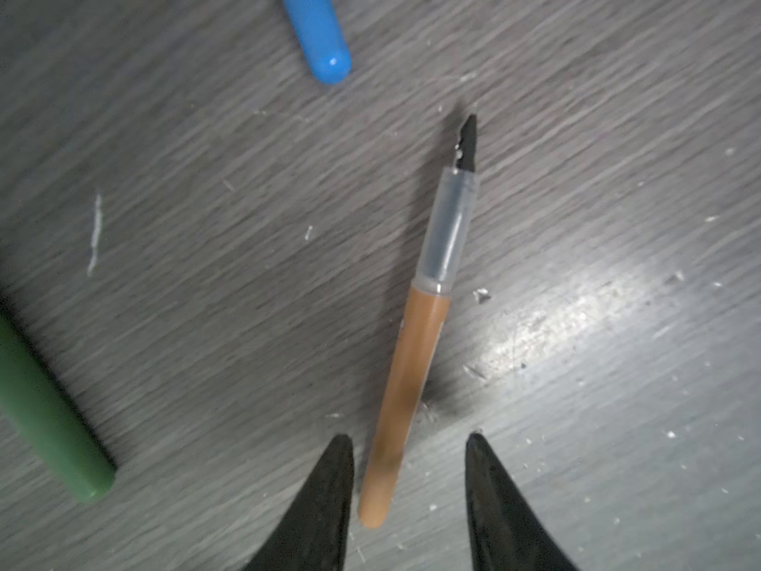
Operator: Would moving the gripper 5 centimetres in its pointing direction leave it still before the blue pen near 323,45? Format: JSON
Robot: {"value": false}
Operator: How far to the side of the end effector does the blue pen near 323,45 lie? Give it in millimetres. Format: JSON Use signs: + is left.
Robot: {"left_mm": 19}
